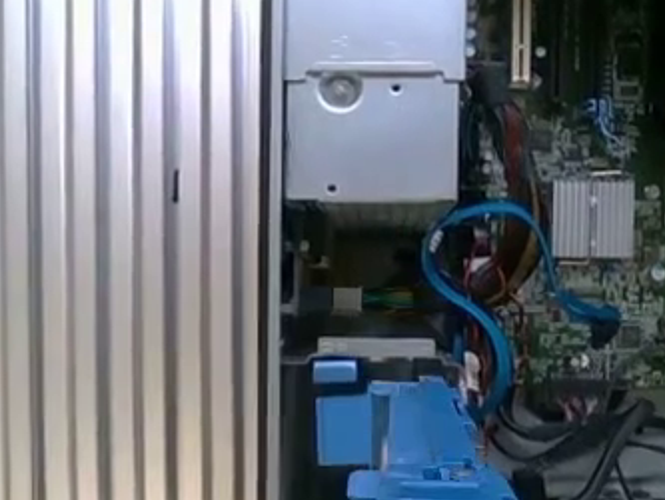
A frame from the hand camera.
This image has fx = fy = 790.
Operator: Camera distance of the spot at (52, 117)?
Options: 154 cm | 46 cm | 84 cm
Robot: 46 cm
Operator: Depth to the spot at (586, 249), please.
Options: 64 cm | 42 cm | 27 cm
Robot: 42 cm
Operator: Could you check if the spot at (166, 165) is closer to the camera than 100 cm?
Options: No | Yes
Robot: Yes
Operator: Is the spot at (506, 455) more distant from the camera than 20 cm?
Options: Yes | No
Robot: Yes
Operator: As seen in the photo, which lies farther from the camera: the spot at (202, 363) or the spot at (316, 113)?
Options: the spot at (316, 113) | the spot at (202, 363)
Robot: the spot at (202, 363)
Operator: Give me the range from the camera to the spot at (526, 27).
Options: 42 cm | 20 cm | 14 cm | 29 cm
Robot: 42 cm
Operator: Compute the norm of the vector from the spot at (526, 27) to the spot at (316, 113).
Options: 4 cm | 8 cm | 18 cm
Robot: 18 cm
